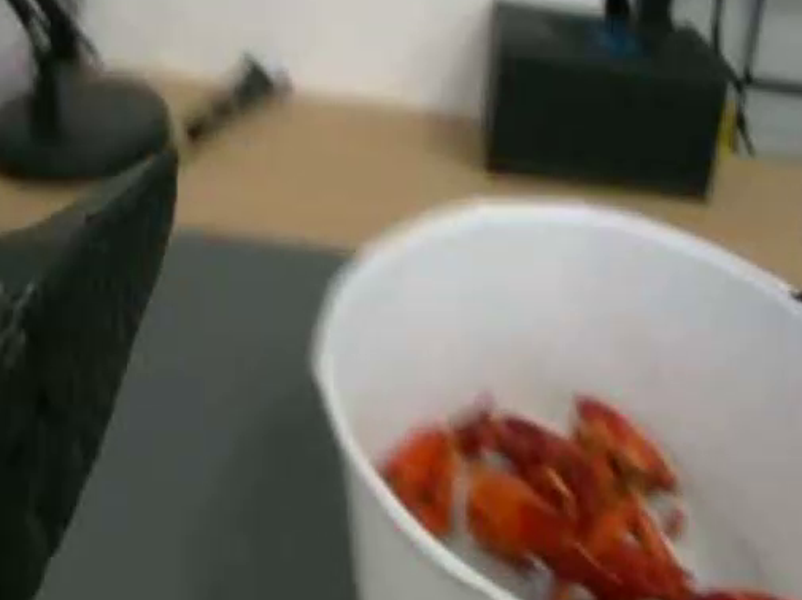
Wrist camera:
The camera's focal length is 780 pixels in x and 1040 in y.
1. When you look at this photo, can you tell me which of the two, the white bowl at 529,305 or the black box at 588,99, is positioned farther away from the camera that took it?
the black box
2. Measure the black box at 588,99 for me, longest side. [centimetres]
20.4 cm
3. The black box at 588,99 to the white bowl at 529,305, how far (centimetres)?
28.9 cm
